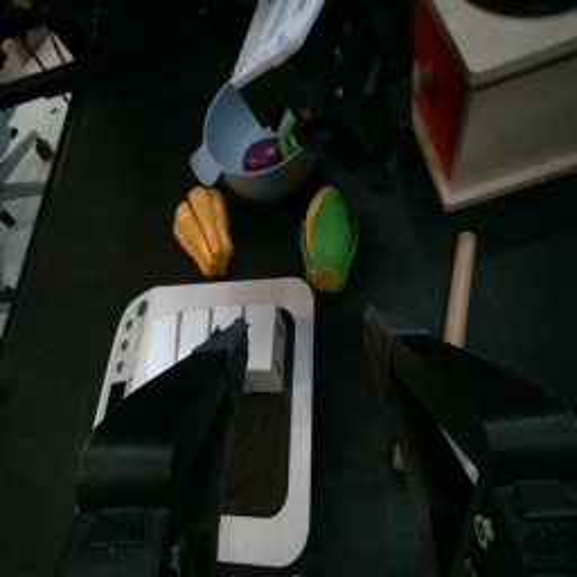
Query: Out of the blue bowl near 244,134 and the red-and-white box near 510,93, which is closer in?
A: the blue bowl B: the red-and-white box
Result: B
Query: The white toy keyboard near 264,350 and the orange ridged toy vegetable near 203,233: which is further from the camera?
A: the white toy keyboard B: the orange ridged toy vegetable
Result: B
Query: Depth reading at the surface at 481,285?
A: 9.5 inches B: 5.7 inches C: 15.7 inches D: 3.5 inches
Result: A
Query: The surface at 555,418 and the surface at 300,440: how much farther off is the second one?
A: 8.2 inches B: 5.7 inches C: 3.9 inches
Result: B
